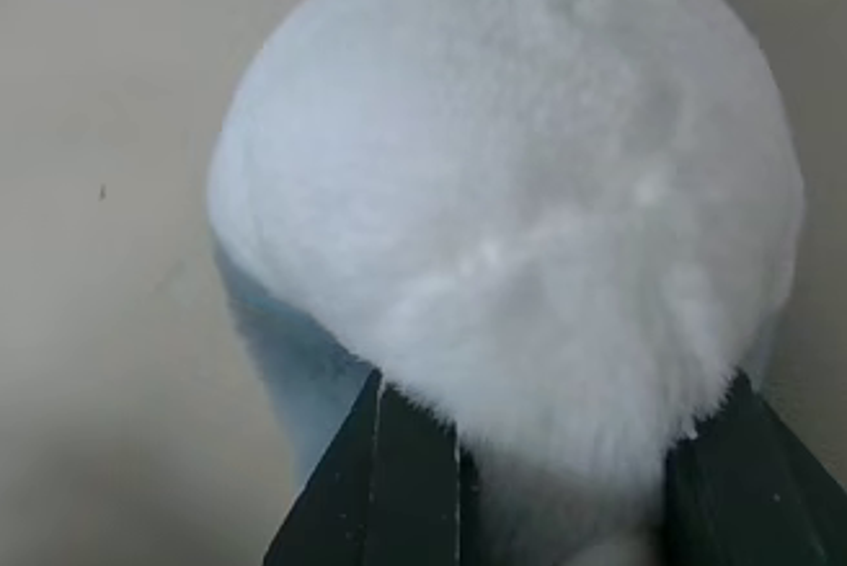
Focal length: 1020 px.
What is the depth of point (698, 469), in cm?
6.8
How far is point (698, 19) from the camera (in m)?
0.081
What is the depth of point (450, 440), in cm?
7.0
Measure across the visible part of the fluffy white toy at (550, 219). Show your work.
Real size ≈ 4.1 cm
Opposite edges: (359, 361), (764, 61)
Size in the image = √((764 - 359)² + (361 - 61)²) = 504 px
